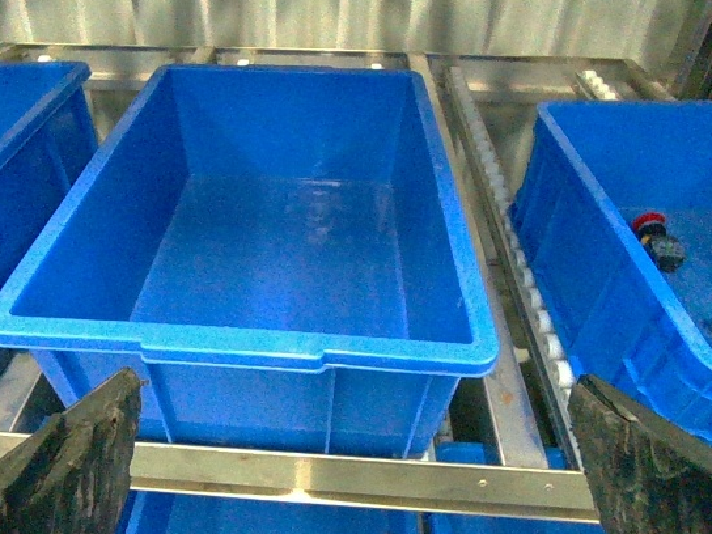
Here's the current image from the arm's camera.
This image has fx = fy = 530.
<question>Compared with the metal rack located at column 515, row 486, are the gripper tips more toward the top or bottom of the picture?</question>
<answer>top</answer>
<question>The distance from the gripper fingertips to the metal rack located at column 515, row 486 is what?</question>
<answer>37.5 centimeters</answer>
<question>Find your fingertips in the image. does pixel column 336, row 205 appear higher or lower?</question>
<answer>higher</answer>
